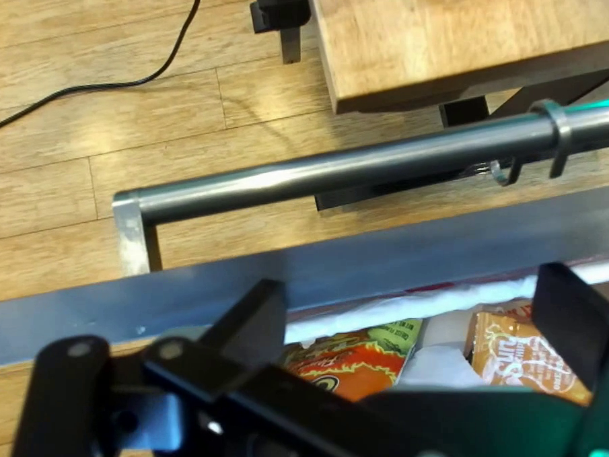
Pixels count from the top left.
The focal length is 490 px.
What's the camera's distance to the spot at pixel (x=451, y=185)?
approx. 1018 millimeters

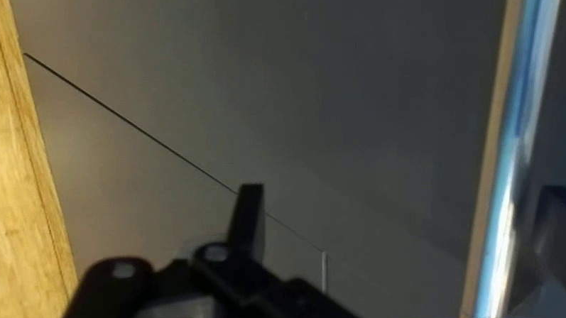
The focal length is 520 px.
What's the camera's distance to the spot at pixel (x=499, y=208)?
approx. 161 millimeters

